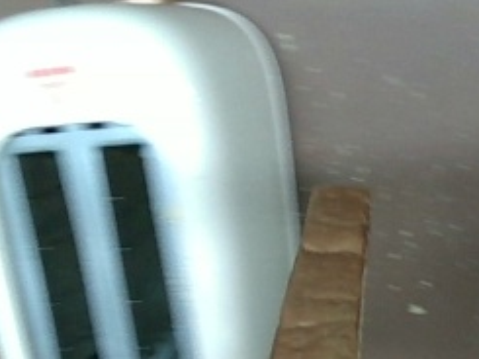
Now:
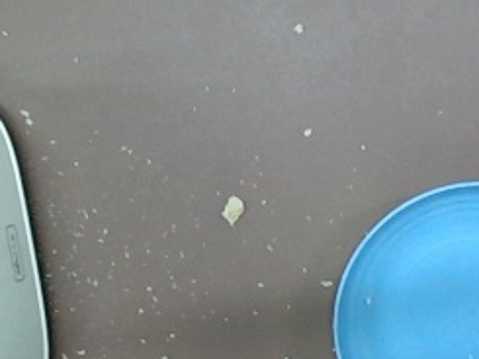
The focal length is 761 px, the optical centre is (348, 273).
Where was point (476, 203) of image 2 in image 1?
out of view
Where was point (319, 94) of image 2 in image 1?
out of view
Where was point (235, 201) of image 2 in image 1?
out of view
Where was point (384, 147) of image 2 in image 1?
out of view
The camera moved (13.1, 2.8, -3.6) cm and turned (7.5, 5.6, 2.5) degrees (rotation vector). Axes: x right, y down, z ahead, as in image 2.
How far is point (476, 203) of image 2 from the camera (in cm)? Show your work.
Match in image 1: out of view, so can't triangulate
Depth by eye ≈ 52.4 cm
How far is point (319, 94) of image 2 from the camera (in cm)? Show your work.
Match in image 1: out of view, so can't triangulate
Depth by eye ≈ 52.2 cm
